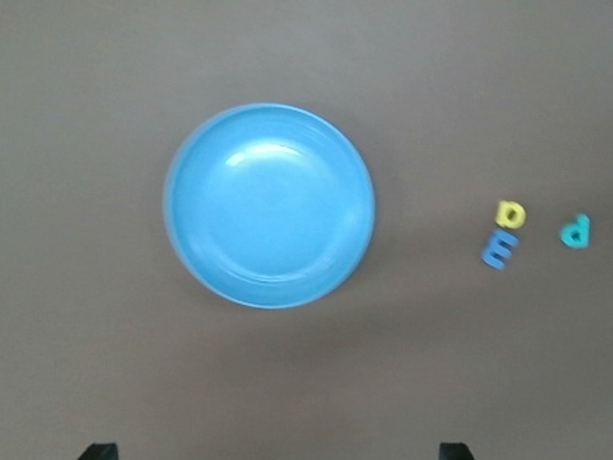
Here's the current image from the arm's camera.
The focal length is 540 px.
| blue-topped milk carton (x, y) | Blue-topped milk carton not found. |
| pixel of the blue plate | (270, 206) |
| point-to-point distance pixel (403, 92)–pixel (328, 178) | 10.9 centimeters. |
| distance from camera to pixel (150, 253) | 55.6 centimeters. |
